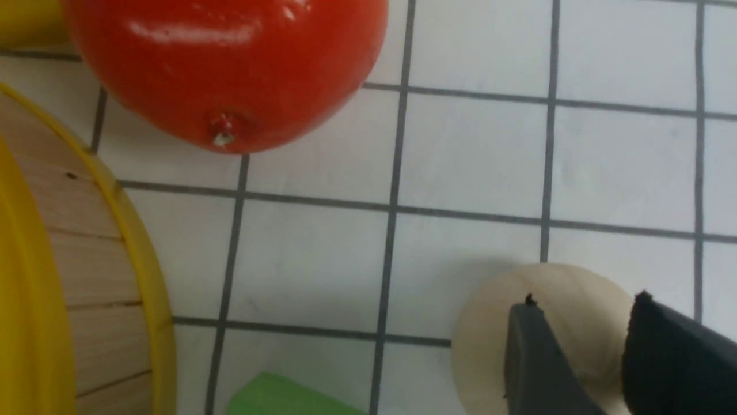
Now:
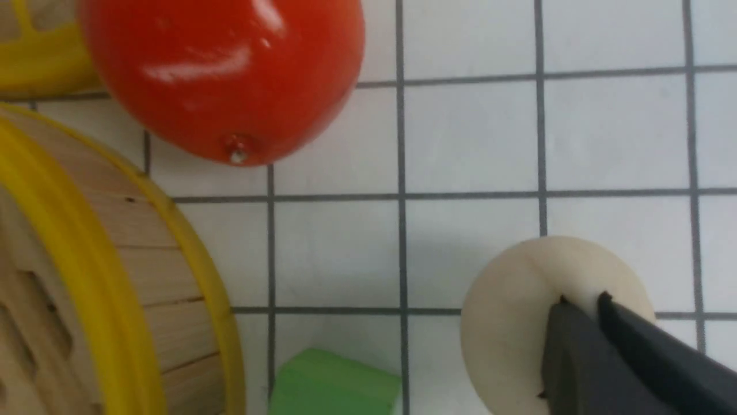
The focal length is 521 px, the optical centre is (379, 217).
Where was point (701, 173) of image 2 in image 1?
[706, 218]
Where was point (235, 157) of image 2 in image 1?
[219, 138]
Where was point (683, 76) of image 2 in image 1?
[693, 120]
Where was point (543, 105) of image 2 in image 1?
[548, 128]
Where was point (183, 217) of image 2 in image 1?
[130, 204]
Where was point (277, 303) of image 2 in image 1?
[230, 316]
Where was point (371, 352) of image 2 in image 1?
[338, 382]
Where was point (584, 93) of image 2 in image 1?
[591, 121]
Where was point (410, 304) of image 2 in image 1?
[388, 330]
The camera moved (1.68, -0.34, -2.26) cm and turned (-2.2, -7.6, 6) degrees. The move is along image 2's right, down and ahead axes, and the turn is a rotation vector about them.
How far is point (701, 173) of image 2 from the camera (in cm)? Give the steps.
Same point in image 1: (706, 218)
Lens distortion: small
With the camera's turn undone = (706, 218) rotated by (2.2, 7.6, -6) degrees = (809, 155)
Disparity in x = 809 - 701 = 108 px
Pixels from centre = 809 - 379 = 430 px
Depth = (focal length * move right - pixels from centre * move ahead) / disparity = (521 * 1.68 - 430 * (-2.26)) / 108 = (875.28 - (-971.8)) / 108 = 1847.08 / 108 = 17.1 cm
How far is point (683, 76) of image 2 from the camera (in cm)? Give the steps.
Same point in image 1: (693, 120)
Lens distortion: small
With the camera's turn undone = (693, 120) rotated by (2.2, 7.6, -6) degrees = (785, 49)
Disparity in x = 785 - 683 = 102 px
Pixels from centre = 785 - 379 = 406 px
Depth = (focal length * move right - pixels from centre * move ahead) / disparity = (521 * 1.68 - 406 * (-2.26)) / 102 = (875.28 - (-917.56)) / 102 = 1792.84 / 102 = 17.6 cm
